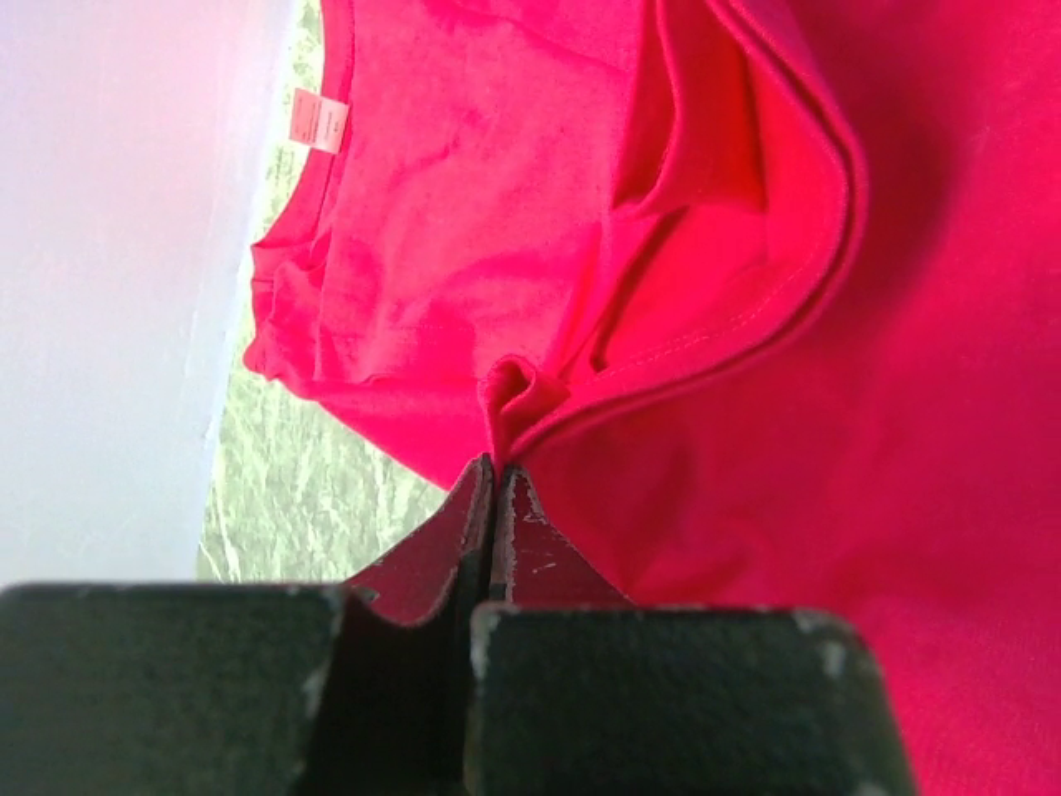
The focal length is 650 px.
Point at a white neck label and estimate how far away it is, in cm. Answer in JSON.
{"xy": [319, 121], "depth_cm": 32.4}
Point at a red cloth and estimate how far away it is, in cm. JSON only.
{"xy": [518, 385], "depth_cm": 14.4}
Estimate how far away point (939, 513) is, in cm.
17.2
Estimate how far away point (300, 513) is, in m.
0.394
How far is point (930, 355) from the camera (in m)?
0.169
